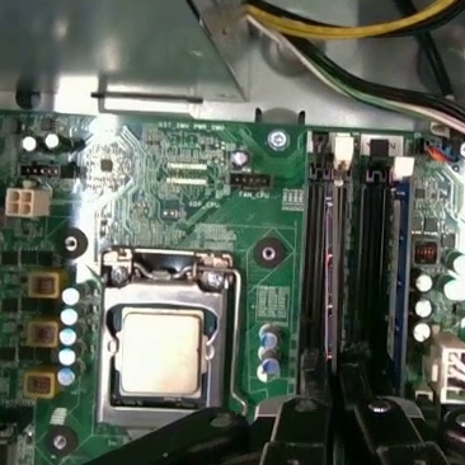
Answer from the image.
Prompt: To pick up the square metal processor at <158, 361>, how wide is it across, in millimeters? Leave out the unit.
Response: 31

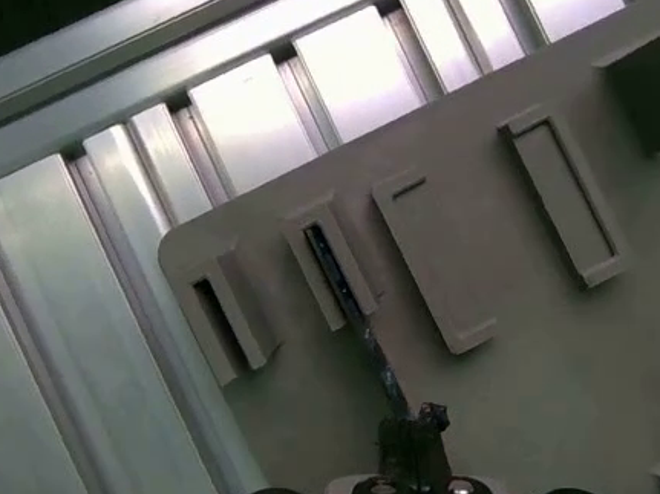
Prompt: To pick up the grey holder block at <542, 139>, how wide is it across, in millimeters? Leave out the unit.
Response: 18

